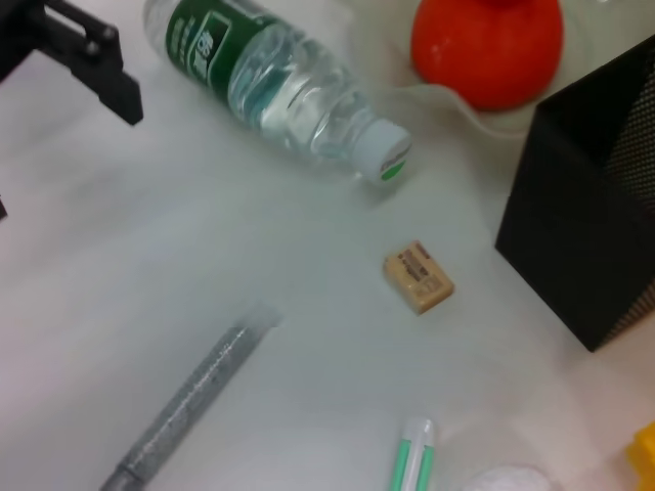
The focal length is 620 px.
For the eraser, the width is 2.3 centimeters.
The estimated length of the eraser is 3.3 centimeters.
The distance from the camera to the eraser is 31.0 centimeters.
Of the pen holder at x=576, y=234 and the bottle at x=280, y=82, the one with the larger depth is the bottle.
